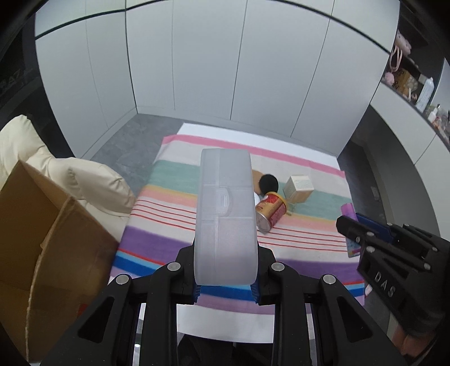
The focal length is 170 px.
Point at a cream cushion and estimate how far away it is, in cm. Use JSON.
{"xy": [84, 180], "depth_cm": 31.1}
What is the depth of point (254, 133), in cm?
126.2
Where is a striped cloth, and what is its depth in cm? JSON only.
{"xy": [174, 225], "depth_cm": 32.7}
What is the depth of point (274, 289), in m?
0.066
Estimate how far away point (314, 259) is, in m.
0.305
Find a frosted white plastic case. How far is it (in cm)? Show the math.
Position in the image: (225, 214)
Endpoints: (196, 217), (255, 218)
Size in the image = √((255 - 196)² + (218 - 217)²) = 59 px
True size ≈ 2.7 cm
Depth = focal length · true size / size in the image = 170 · 2.7 / 59 = 7.8 cm
